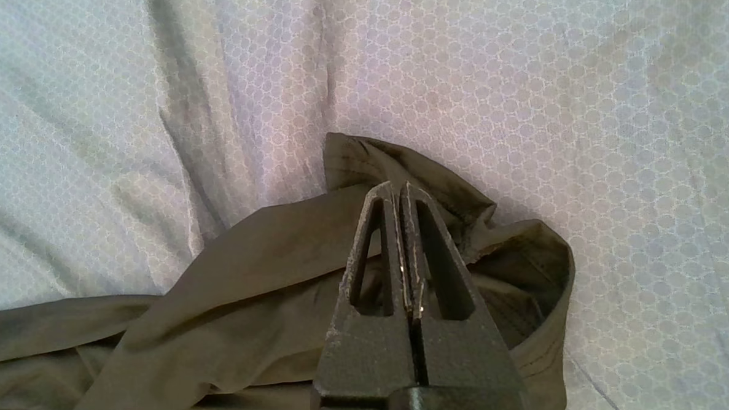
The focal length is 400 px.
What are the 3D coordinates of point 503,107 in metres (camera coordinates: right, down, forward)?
(0.078, -0.055, 0.222)

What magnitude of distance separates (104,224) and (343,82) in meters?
0.200

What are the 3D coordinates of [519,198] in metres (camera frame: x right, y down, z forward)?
(0.087, -0.004, 0.221)

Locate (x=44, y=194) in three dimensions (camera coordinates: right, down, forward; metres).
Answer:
(-0.243, -0.008, 0.296)

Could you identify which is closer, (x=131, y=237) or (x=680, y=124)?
(x=680, y=124)

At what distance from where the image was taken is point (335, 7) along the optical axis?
0.793 feet

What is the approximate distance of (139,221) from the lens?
0.272 m

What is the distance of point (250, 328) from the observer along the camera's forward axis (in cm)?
21.5

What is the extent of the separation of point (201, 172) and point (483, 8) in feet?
0.654

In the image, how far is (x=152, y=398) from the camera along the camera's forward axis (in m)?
0.218

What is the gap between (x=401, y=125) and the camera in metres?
0.236

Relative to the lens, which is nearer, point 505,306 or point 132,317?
point 505,306

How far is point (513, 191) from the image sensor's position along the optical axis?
0.221 m

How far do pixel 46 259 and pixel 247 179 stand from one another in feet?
0.584

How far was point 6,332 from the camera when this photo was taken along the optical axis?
281 mm

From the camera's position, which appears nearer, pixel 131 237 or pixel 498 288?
pixel 498 288

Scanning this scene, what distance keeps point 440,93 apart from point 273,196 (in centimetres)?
11.7

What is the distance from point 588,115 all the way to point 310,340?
0.190 metres

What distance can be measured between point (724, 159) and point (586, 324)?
10.7cm

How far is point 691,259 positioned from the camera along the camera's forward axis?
0.660ft

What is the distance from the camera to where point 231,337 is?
214mm
